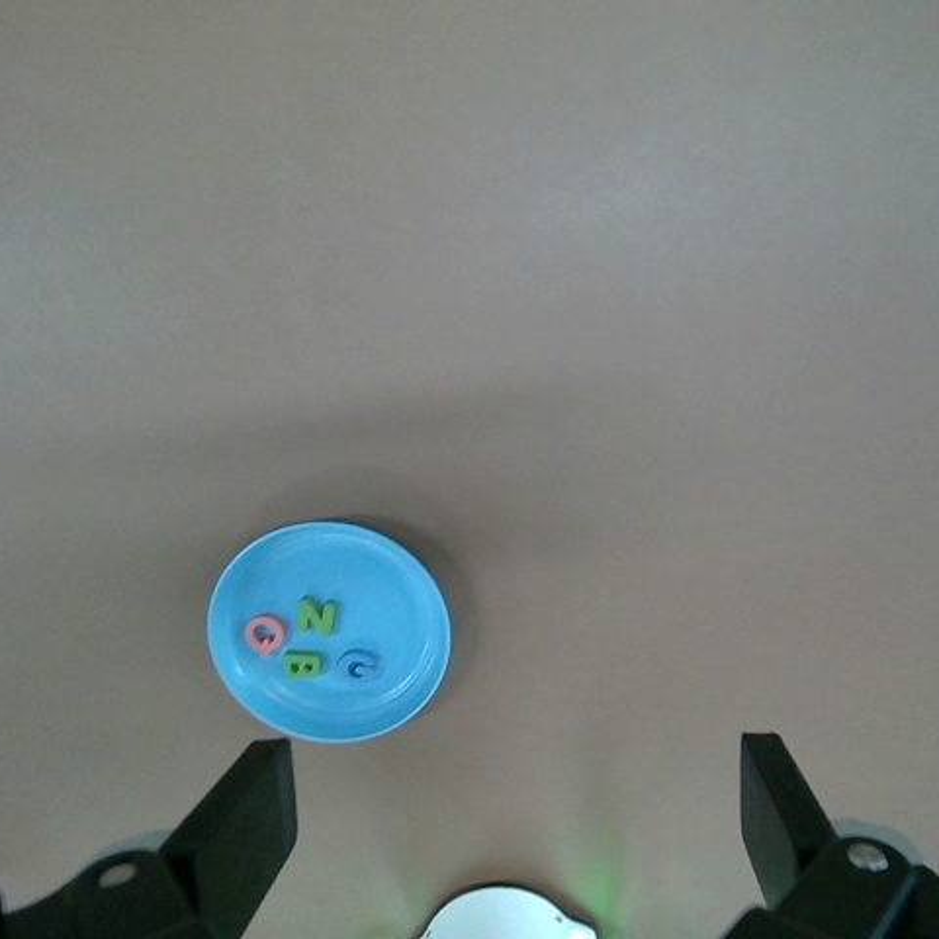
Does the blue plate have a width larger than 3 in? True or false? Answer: True.
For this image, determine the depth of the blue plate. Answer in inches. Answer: 25.9 in.
